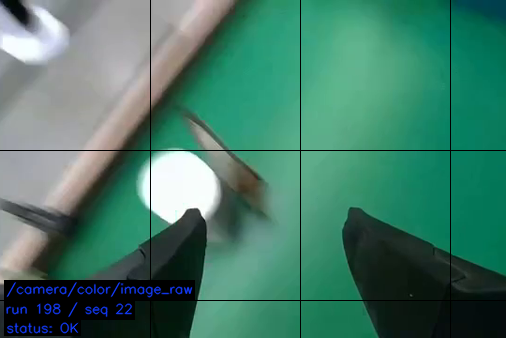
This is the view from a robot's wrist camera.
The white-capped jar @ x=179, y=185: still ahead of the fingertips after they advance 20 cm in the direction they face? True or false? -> false
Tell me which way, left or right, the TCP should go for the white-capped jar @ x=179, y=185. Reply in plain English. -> Aligning the TCP with the white-capped jar @ x=179, y=185 requires a shift to the left.
